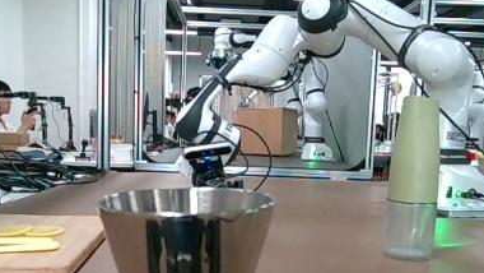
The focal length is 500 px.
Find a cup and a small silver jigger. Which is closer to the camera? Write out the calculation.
Cup: pixel (414, 162), depth ≈ 70.1 cm
Small silver jigger: pixel (185, 245), depth ≈ 11.1 cm
Compare the depths: 11.1 < 70.1
Closer: small silver jigger
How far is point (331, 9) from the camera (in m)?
1.08
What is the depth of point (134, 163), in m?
2.51
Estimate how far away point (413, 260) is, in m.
0.70
